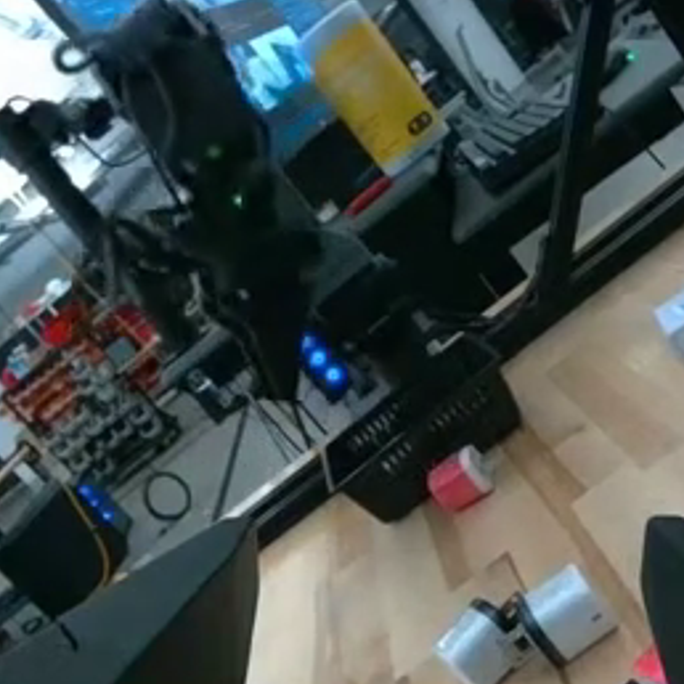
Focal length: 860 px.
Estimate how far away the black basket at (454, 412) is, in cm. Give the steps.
Actual span: about 13.9 cm
Opposite edges: (347, 494), (499, 374)
Apparent span = sqrt((499 - 347)^2 + (494 - 374)^2) = 194 px
Depth = focal length * actual span / apparent span = 860 * 13.9 / 194 = 61.6 cm
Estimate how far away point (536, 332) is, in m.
0.75
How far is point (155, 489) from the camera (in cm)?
425.8
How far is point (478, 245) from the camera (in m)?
1.03
